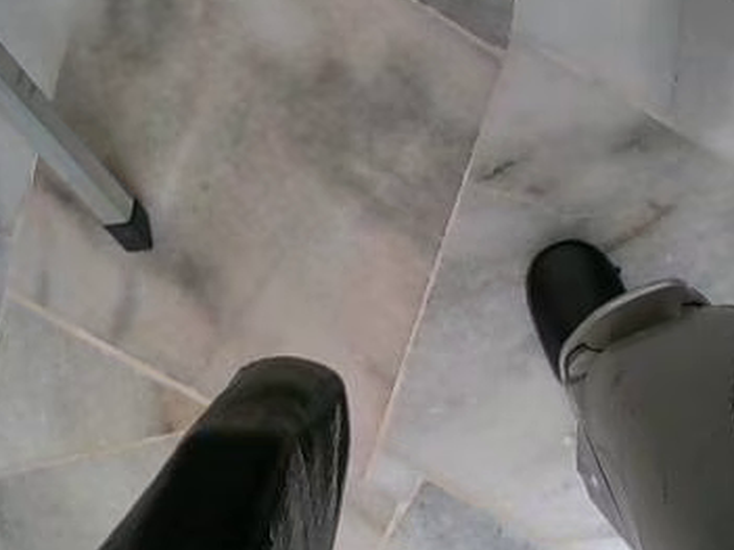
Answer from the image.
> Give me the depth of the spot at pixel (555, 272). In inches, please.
23.0
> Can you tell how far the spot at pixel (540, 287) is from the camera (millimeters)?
590
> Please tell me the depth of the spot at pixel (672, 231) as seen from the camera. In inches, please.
23.3
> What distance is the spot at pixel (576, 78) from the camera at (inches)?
23.5
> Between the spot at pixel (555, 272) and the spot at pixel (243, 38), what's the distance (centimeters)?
28.1
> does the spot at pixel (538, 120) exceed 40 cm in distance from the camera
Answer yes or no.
Yes
